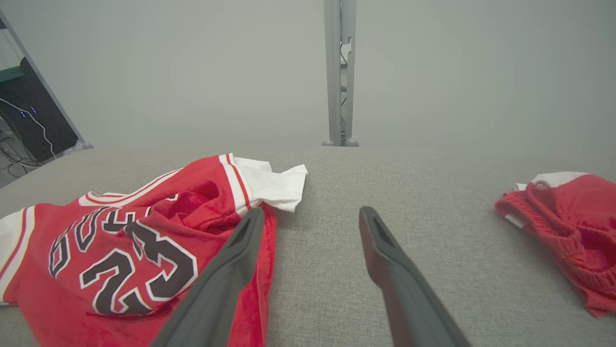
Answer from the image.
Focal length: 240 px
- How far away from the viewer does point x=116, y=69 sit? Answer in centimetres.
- About 70.7 cm.
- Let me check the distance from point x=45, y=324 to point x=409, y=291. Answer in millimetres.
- About 281 mm.
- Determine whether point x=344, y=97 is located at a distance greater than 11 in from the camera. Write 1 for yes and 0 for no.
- 1
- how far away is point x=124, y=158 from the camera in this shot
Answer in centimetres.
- Roughly 45.3 cm from the viewpoint.
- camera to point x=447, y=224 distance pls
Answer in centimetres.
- Close to 24.4 cm.
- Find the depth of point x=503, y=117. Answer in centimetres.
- Estimated at 59.4 cm.
